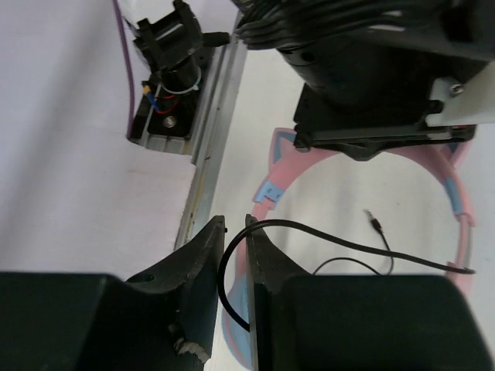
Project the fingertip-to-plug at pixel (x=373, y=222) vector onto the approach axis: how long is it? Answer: Around 13.2 centimeters
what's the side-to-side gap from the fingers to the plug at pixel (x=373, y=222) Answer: Right: 16.7 centimeters
